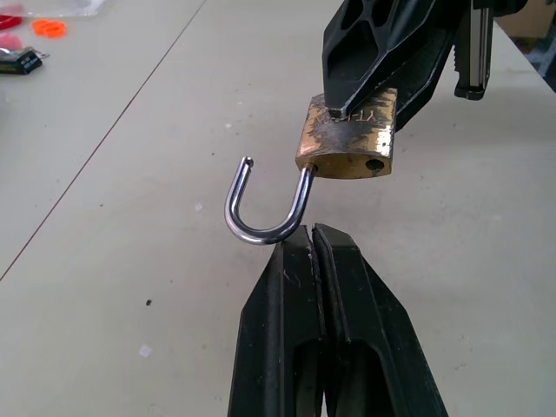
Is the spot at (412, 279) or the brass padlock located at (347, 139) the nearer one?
brass padlock located at (347, 139)
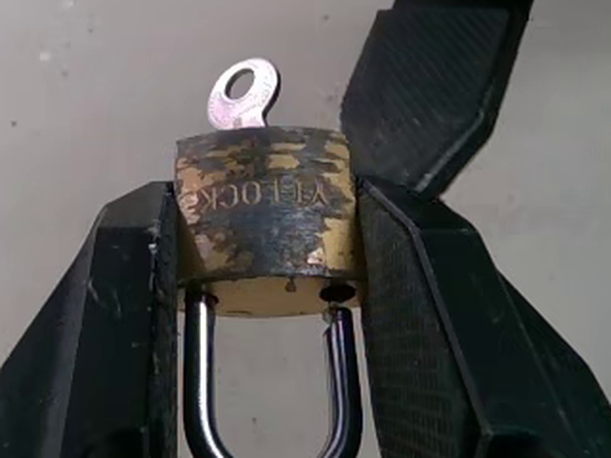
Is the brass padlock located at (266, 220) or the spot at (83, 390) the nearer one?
spot at (83, 390)
